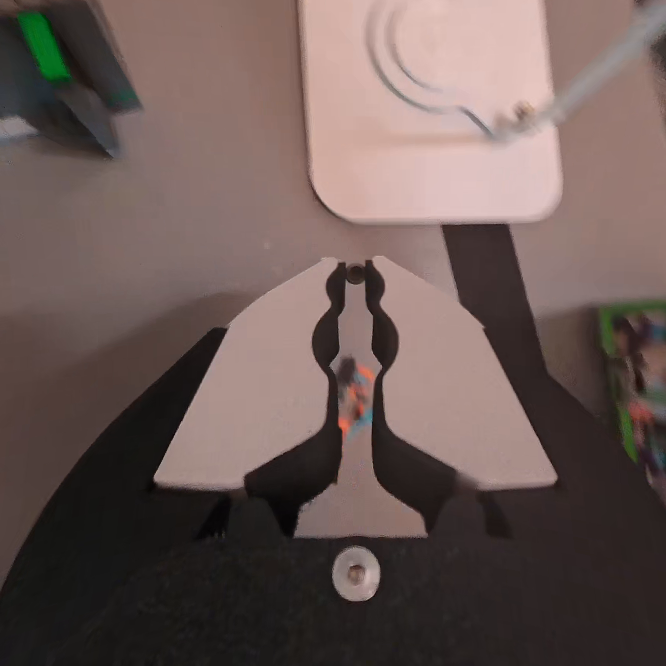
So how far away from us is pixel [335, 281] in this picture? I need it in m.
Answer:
approx. 0.11 m
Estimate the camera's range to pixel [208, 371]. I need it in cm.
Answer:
approx. 9 cm
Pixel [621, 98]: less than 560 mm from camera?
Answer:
yes
